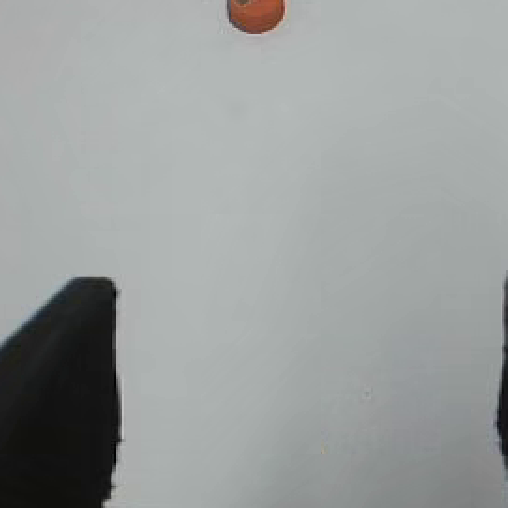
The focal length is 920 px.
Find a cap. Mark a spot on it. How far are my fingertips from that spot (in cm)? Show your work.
Where the fingertips would meet: pixel (316, 342), depth ≈ 12.1 cm
Cap: pixel (255, 6), depth ≈ 45.9 cm
Ahead = object depth - fingertip depth = 45.9 - 12.1 = 33.8 cm
Right of the fingertips ≈ -3.3 cm
Down from the fingertips ≈ -9.7 cm
Straight-line distance = sqrt(ahead^2 + right^2 + down^2) = sqrt(33.8^2 + (-3.3)^2 + (-9.7)^2) = 35.3 cm
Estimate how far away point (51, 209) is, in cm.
40.4
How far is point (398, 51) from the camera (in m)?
0.464
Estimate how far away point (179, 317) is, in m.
0.375
